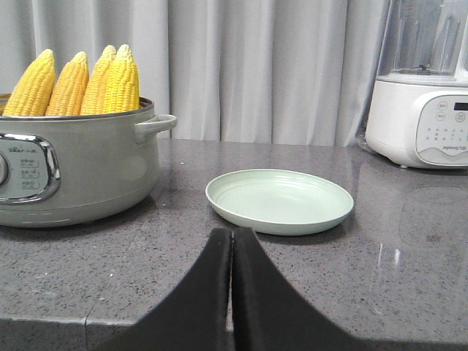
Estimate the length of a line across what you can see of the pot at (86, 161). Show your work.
Physical span ~ 12.1 cm
Endpoints: (81, 116), (94, 219)
Span in the image = sqrt((94 - 81)**2 + (219 - 116)**2) = 104 px
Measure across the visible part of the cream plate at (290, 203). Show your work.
Physical span ~ 18.9 cm
Endpoints: (206, 195), (351, 209)
Span in the image = sqrt((351 - 206)**2 + (209 - 195)**2) = 146 px
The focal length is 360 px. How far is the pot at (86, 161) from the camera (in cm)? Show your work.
Distance from the camera = focal length * physical span / span in the image = 360 * 12.1 / 104 = 41.9 cm
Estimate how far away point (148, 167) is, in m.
0.474
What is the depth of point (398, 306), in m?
0.323
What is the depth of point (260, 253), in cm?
9.8
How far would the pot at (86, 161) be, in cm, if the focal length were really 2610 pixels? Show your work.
Distance from the camera = focal length * physical span / span in the image = 2610 * 12.1 / 104 = 303.7 cm
